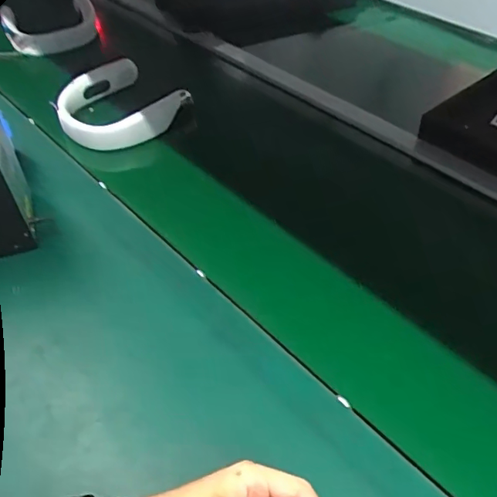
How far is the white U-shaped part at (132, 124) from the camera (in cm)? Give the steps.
Edges: (67, 135), (185, 90)
Real size ≈ 21.3 cm
Apparent size = √((185 − 67)² + (135 − 90)²) = 126 px
Focal length ≈ 530 px
Depth = focal length × real size / apparent size = 530 × 21.3 / 126 = 89.6 cm
